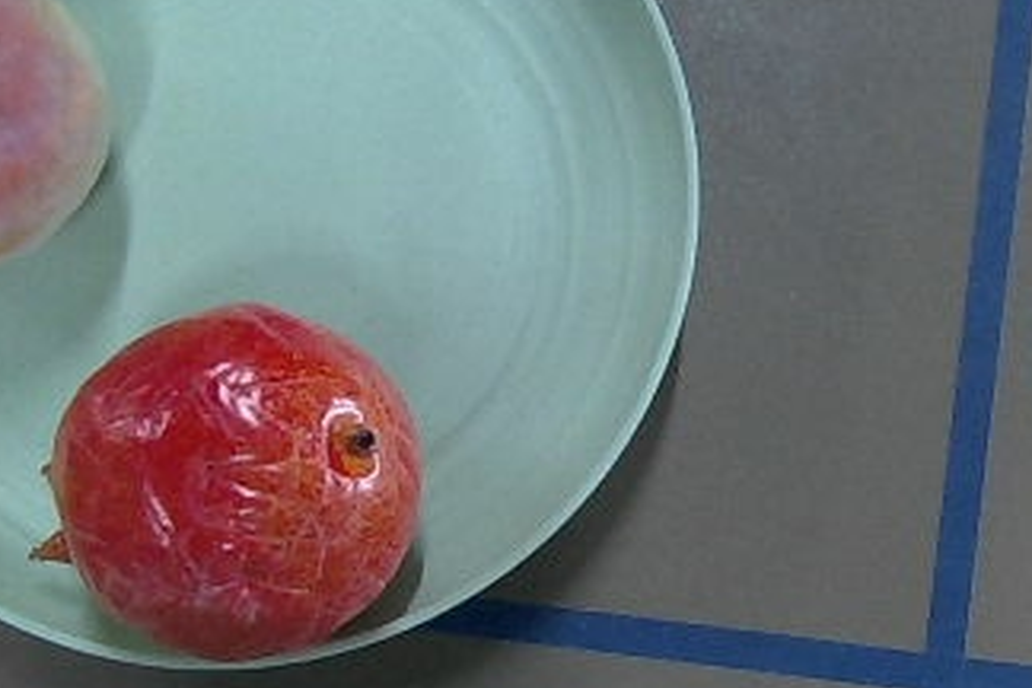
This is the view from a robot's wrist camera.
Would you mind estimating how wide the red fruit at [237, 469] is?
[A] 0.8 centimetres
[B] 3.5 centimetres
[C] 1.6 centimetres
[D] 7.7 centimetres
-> [D]
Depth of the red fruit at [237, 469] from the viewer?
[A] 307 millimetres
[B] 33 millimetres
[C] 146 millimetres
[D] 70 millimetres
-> [A]
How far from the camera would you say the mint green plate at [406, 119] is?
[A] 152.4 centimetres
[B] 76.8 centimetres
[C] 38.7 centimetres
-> [C]
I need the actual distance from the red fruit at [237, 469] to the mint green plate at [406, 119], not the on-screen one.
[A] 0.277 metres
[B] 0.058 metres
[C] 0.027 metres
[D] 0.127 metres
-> [D]
